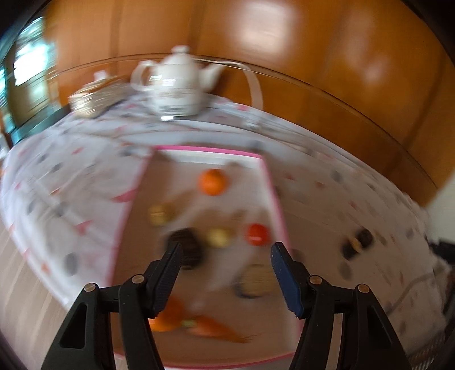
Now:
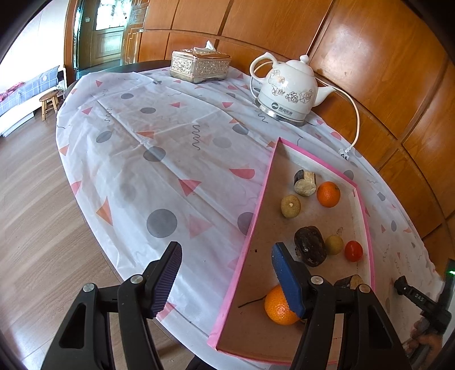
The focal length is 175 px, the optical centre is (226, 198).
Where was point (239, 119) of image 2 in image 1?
[129, 140]
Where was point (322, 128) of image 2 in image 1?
[228, 107]
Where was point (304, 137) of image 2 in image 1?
[199, 127]
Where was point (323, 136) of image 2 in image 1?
[229, 115]
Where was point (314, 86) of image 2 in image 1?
[197, 72]
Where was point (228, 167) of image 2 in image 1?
[114, 196]
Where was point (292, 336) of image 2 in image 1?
[190, 339]
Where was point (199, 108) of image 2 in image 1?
[94, 146]
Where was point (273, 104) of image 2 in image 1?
[165, 108]
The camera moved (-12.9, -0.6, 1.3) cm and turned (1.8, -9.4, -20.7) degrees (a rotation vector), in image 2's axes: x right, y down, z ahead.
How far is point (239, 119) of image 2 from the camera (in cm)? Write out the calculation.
Match in image 1: (129, 140)
Lens distortion: too large to triangulate
Depth by eye ≈ 33.8 cm
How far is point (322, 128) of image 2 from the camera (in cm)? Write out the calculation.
Match in image 1: (228, 107)
Lens distortion: too large to triangulate
Depth by eye ≈ 45.3 cm
